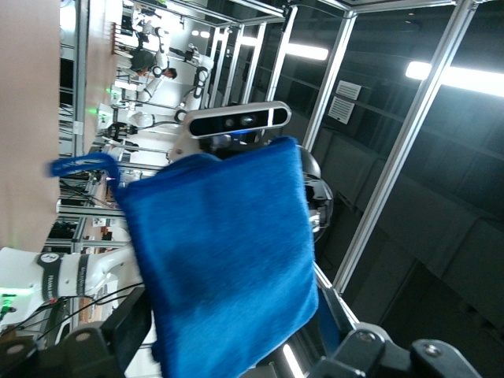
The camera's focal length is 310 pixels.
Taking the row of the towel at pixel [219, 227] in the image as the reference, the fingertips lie below it.
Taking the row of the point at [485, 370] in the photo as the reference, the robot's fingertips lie above it.
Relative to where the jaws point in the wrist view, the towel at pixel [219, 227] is 4.9cm up.
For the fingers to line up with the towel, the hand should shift 0.5cm to the left.
